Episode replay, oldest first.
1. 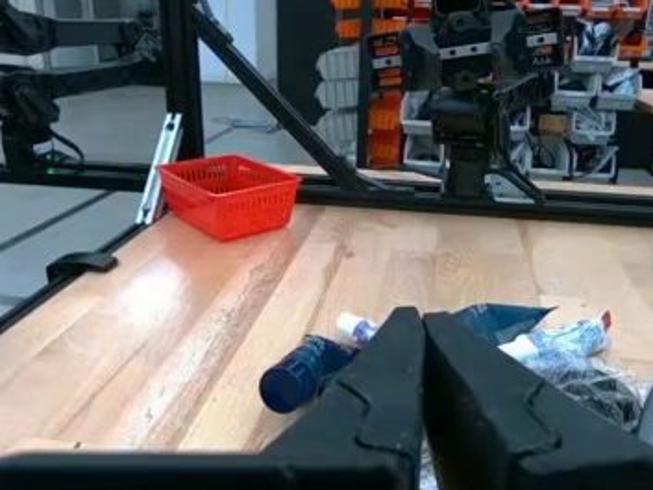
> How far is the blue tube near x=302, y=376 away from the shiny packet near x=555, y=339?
19.5 cm
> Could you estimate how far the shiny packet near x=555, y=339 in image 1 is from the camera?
43.1 cm
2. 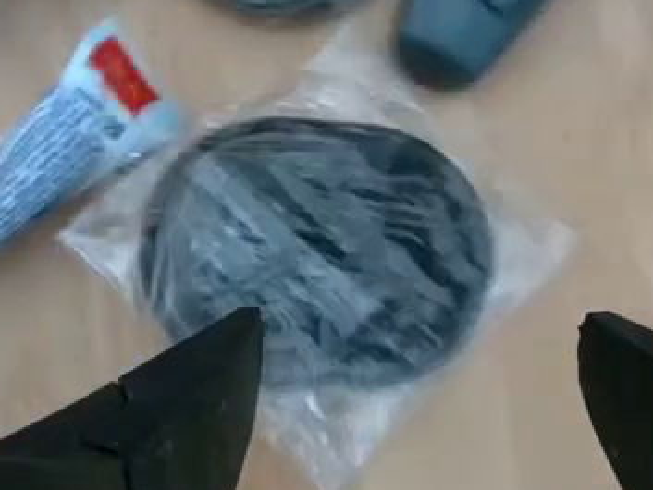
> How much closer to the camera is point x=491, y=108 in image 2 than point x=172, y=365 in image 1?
25.3 cm
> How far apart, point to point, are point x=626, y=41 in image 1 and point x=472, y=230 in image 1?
183.5 cm
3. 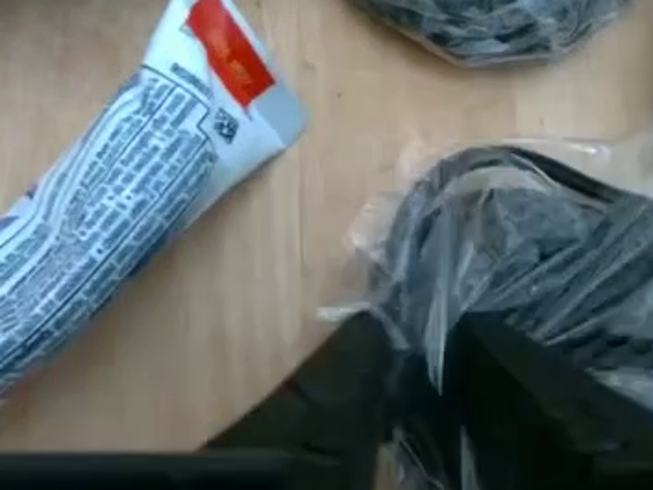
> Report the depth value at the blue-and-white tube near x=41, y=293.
8.0 cm
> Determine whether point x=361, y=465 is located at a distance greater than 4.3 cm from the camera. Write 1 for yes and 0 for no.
1
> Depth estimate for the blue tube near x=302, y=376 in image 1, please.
36.2 cm
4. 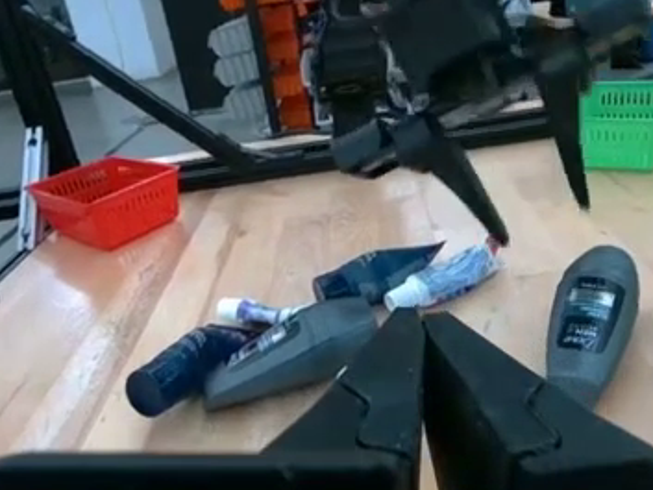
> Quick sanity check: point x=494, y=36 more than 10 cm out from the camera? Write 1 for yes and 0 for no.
1
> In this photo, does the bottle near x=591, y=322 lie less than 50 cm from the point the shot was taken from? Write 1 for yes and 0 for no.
1
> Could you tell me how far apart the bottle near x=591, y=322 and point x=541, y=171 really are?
32.6 cm
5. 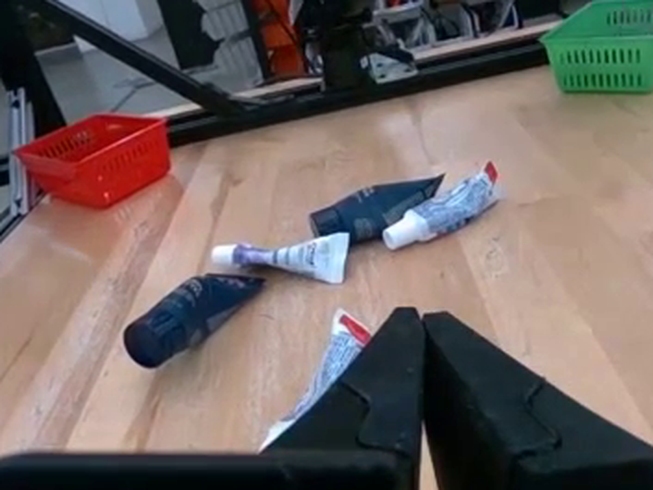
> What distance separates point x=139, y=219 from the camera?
56.7 cm
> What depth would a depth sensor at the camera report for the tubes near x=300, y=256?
40.1 cm
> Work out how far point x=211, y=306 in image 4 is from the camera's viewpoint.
48.3 cm
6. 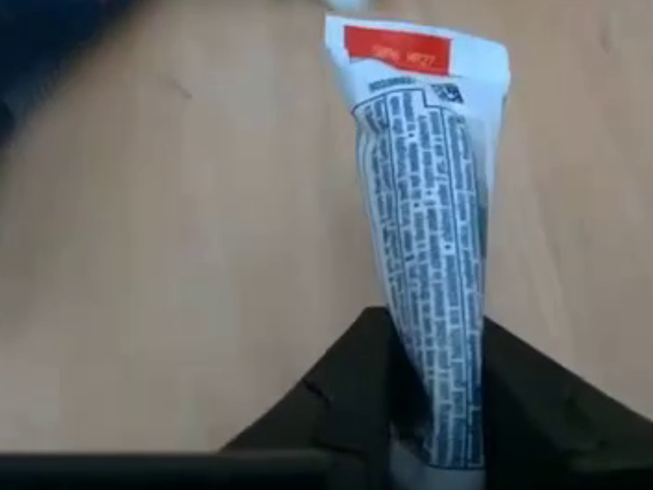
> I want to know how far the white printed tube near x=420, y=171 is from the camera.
9.1 cm
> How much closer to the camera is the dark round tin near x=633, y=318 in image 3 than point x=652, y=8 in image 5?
51.2 cm
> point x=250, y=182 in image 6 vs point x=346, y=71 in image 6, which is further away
Point x=250, y=182 in image 6
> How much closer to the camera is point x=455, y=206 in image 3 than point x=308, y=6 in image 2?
6.6 cm
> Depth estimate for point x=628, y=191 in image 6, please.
13.6 cm
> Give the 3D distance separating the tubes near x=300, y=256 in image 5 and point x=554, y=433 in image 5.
34.4 cm
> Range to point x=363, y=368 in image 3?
7.9 cm
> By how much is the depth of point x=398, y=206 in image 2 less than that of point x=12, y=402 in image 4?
25.4 cm
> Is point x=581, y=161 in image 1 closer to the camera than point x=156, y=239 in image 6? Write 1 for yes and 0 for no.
0
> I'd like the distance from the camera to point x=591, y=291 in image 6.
12.7 cm
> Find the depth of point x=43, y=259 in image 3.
8.1 cm
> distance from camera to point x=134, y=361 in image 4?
42.8 cm
